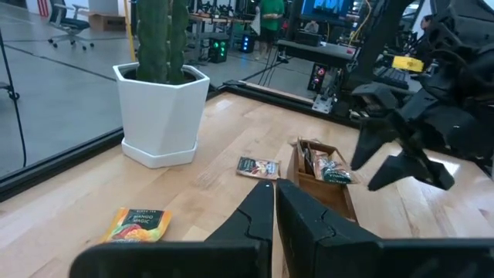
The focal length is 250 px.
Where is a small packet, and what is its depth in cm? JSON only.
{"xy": [256, 168], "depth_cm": 44.4}
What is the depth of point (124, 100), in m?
0.344
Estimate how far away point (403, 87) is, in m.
1.086
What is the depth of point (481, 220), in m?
0.423
